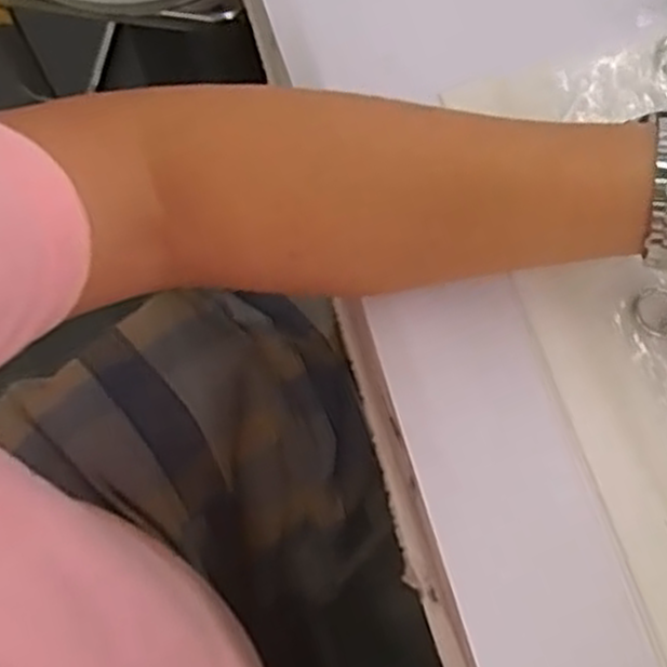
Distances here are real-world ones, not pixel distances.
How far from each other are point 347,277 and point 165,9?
0.538 metres

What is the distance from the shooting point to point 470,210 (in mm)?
319

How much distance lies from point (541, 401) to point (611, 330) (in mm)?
44

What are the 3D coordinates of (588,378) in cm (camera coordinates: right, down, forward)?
(11.2, 1.9, 36.9)

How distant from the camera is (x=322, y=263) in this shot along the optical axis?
1.135 ft

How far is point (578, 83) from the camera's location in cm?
39.9

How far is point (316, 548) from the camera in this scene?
0.603 metres

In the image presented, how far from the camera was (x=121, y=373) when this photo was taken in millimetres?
522

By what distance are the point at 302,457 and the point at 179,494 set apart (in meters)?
0.075

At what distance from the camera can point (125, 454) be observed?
1.621 ft

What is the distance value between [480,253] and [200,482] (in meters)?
0.239

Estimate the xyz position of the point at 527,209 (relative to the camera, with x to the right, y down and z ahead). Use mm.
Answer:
(74, -48, 316)

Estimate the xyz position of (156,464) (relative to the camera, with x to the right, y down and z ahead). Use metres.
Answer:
(-0.092, 0.066, 0.493)

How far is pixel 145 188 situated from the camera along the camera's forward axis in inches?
13.21

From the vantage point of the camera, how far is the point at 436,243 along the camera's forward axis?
0.332 metres

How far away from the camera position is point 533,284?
1.229ft
